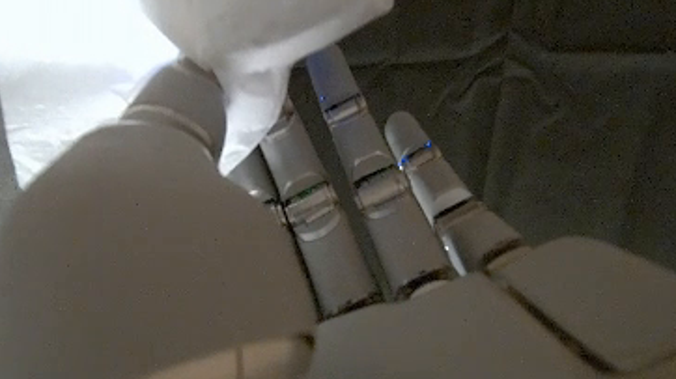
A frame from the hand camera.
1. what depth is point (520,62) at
38.1 cm.
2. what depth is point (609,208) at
35.0 cm.
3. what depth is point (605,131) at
35.0 cm.
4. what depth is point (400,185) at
12.7 cm.
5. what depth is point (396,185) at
12.7 cm.
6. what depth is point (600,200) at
35.3 cm.
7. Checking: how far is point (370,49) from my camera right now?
45.5 cm.
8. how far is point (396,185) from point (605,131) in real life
29.7 cm.
